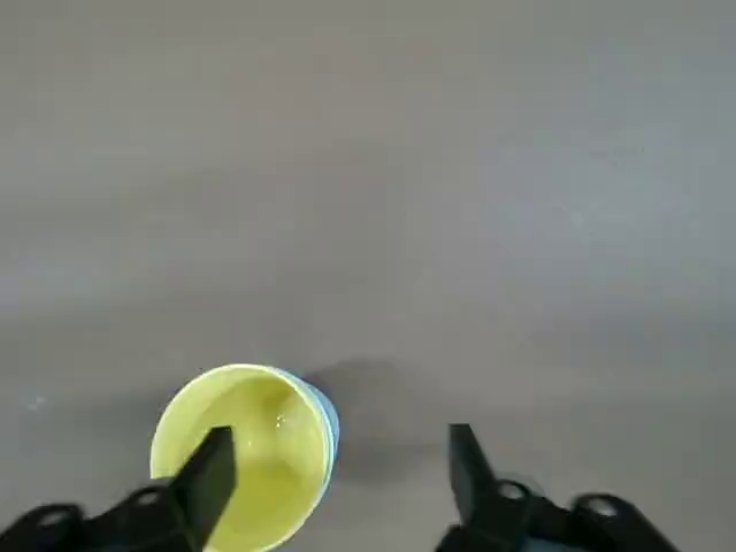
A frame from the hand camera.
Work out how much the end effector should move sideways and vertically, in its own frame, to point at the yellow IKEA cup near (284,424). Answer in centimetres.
4.1 centimetres to the left and 4.1 centimetres down
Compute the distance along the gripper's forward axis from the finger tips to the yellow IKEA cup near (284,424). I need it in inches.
3.7 inches
